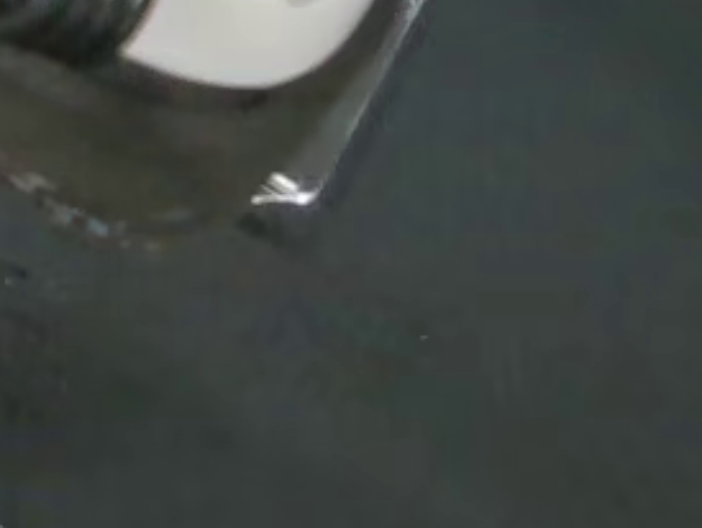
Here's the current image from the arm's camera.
1. camera to the spot at pixel (429,214) distance pls
I need it in m. Digits only.
0.409
2. distance the spot at pixel (429,214) and the spot at pixel (628,434)
I need it in m. Digits only.
0.077
3. What distance separates the spot at pixel (652,426) from the camera (m)? Digits only.
0.399
